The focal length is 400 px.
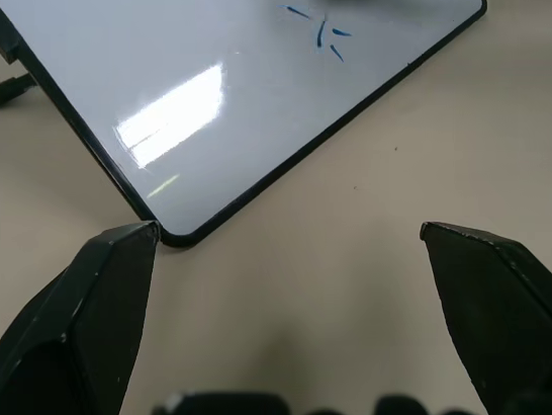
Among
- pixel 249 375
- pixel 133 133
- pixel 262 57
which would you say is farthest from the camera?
pixel 262 57

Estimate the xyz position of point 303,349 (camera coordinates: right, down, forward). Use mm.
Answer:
(9, 47, 132)

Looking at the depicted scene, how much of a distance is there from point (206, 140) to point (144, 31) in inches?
2.07

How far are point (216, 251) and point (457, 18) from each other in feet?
0.746

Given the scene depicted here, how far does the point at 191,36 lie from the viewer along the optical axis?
0.174 meters

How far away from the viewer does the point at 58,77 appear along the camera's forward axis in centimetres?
14.7

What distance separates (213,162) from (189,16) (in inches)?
2.65

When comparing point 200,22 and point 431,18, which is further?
point 431,18

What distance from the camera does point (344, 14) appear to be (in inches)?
8.53

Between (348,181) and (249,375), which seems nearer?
(249,375)

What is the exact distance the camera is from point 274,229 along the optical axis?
17.3 cm

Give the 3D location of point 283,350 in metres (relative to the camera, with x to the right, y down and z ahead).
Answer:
(0.002, 0.047, 0.133)

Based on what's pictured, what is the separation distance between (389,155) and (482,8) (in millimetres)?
165

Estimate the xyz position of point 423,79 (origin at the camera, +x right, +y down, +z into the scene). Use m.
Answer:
(0.087, -0.076, 0.237)

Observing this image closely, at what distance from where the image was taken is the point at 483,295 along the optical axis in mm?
79

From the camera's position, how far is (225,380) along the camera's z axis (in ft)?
0.406

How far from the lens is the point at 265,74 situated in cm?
18.8

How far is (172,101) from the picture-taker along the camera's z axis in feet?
0.545

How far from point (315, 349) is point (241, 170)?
8.2cm

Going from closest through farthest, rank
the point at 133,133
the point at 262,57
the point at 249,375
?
1. the point at 249,375
2. the point at 133,133
3. the point at 262,57

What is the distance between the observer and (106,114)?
0.502 ft

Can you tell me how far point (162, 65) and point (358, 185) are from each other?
0.337 feet
